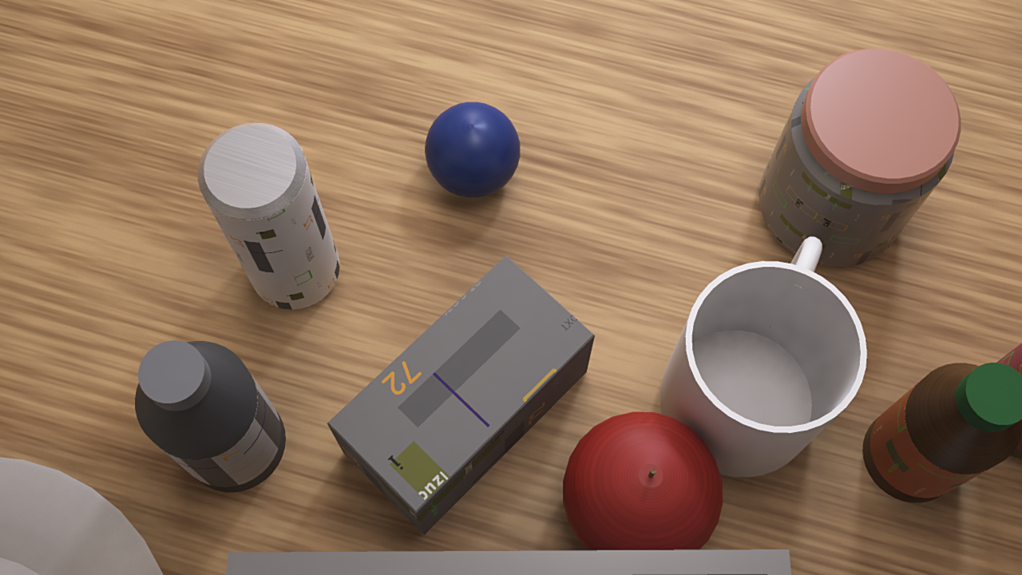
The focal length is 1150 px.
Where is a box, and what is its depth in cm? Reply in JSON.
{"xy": [463, 393], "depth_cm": 59.2}
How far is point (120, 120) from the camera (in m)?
0.724
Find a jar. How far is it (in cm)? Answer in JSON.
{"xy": [859, 155], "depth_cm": 59.3}
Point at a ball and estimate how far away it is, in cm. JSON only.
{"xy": [472, 149], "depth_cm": 65.8}
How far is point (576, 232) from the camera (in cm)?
69.8
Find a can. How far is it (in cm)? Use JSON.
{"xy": [270, 213], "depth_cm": 55.8}
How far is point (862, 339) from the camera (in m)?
0.568
